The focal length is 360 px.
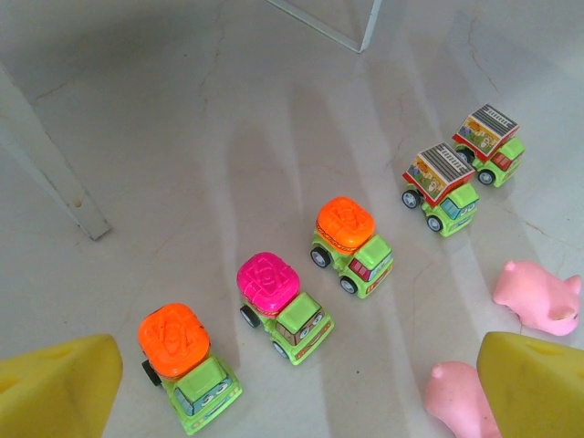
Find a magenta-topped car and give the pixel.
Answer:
(277,306)

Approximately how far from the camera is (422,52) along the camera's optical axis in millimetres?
356

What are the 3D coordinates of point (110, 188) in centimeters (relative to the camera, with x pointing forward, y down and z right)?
(22.8, -1.9, -11.6)

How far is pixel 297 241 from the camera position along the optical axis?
0.729ft

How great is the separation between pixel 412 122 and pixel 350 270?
0.162 metres

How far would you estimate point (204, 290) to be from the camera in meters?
0.198

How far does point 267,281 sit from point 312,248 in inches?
2.24

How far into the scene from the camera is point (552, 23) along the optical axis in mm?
421

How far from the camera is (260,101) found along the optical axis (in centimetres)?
28.9

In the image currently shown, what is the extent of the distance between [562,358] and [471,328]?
14.1 centimetres

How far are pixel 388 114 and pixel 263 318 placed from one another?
0.203 metres

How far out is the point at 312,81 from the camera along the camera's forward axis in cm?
31.1

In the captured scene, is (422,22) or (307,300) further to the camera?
(422,22)

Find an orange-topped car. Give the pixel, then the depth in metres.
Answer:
[187,365], 0.146 metres

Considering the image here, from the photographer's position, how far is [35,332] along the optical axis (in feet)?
0.581

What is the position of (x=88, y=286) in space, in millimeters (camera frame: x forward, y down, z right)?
(193, 37, -111)

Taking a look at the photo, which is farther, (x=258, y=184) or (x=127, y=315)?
(x=258, y=184)

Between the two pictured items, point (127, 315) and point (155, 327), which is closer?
point (155, 327)

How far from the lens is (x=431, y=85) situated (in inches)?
12.89
